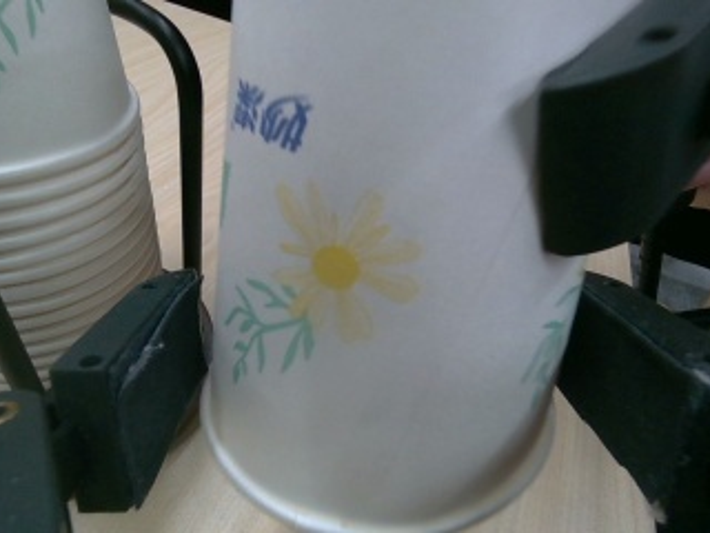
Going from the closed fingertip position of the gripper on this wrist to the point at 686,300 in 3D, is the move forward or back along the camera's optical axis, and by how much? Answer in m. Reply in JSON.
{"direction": "forward", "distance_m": 1.362}

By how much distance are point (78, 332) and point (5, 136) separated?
5.8 centimetres

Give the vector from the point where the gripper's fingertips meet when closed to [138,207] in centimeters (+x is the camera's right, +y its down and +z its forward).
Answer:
(-6.3, -2.4, 1.6)

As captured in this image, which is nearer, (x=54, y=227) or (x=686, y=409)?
(x=686, y=409)

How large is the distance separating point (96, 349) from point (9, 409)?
0.040 ft

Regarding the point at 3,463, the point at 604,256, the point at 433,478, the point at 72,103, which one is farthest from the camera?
the point at 604,256

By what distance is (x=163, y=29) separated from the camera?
12.3 cm

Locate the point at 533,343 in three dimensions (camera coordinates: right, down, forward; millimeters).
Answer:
(24, 11, 68)

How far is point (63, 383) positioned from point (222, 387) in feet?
0.082

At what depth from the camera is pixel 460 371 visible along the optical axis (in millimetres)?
65

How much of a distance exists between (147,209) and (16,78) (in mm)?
54

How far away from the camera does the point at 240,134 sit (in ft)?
0.196

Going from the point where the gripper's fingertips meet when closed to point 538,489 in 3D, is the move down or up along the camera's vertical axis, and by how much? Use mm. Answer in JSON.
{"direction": "down", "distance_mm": 81}

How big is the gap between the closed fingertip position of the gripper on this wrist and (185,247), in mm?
80

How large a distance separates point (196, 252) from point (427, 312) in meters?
0.123

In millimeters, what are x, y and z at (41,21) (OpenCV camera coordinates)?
(-59, -46, 87)

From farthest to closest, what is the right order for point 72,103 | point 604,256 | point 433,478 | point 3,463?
point 604,256 > point 72,103 > point 433,478 > point 3,463

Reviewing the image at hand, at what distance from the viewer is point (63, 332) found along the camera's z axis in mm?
126

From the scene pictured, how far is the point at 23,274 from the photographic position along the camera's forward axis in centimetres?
10.9

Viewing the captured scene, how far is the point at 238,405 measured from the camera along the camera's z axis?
76 mm

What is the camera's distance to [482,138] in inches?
2.08

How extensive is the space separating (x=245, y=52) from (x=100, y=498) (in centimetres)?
6.3

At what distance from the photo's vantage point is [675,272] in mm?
1579

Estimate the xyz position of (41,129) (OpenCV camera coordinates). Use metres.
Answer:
(-0.064, -0.028, 0.095)

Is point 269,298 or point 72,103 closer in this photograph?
point 269,298

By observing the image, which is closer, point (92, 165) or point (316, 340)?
point (316, 340)

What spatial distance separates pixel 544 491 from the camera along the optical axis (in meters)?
0.193
